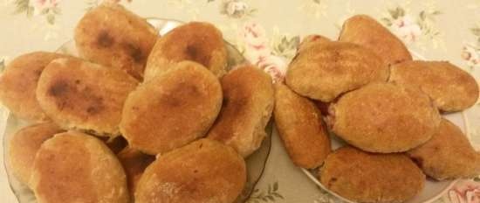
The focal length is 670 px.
the breaded patty near (384,118) distance to camera (centimetres): 62
the point at (381,69) / the breaded patty near (384,118) distance (centimetres): 5
3D distance between the point at (255,111) and the point at (172,132) (centimetres): 8
the point at (381,69) depth value (centimetres): 64
depth to the point at (255,111) (centimetres): 61
the point at (172,132) depth estimate (centimetres): 60
depth of the point at (400,156) (centimetres): 63
